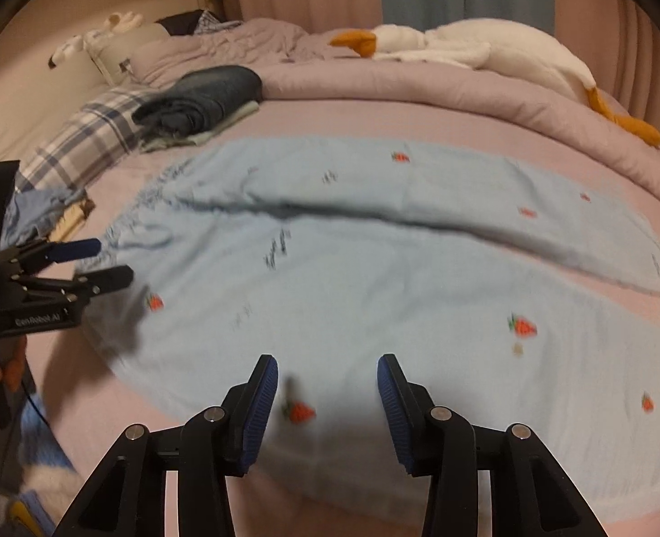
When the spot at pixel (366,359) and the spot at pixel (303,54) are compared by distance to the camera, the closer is the spot at pixel (366,359).
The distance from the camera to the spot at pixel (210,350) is 6.2 in.
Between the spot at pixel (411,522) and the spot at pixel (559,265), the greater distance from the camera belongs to the spot at pixel (559,265).
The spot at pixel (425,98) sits 16.4 in from the camera.
